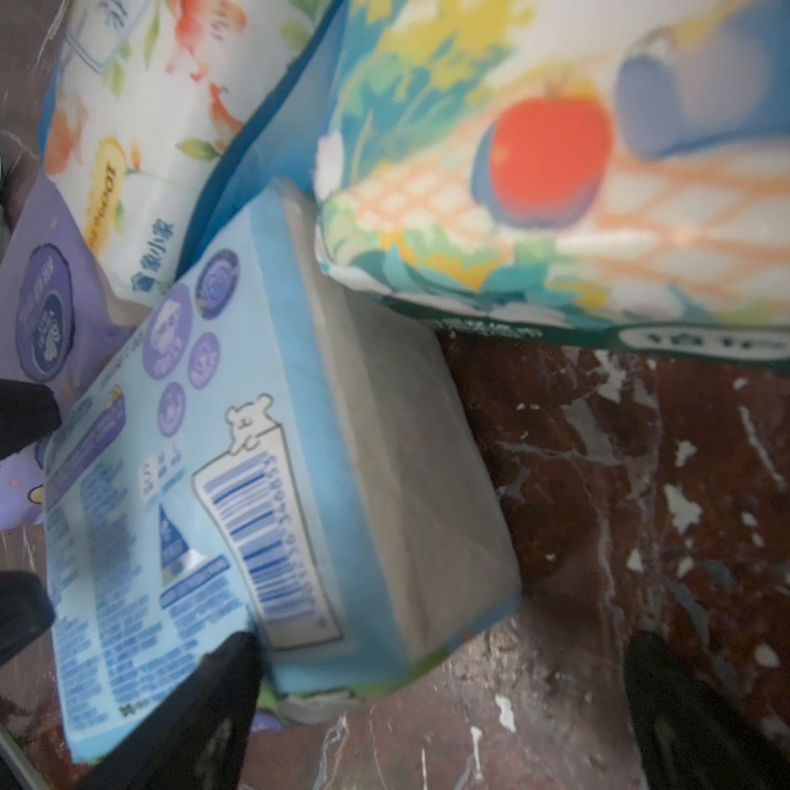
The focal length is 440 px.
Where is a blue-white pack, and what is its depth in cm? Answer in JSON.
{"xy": [271, 489], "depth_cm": 8.2}
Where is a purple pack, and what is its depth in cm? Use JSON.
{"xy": [47, 336], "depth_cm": 15.5}
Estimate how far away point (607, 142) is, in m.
0.05
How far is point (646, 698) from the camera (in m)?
0.09
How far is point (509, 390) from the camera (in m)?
0.12
